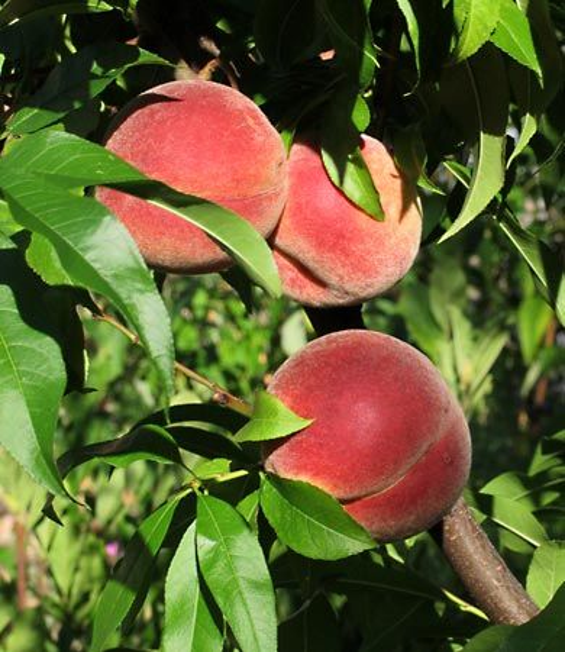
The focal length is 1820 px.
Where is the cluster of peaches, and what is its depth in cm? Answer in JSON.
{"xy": [319, 267], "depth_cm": 64.2}
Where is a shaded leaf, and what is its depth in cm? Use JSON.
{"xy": [488, 135], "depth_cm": 62.8}
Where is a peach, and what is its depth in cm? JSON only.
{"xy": [373, 431], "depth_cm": 62.1}
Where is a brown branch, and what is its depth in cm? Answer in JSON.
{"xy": [457, 526], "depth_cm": 69.1}
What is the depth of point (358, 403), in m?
0.619
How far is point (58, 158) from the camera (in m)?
0.545
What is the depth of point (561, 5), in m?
0.673
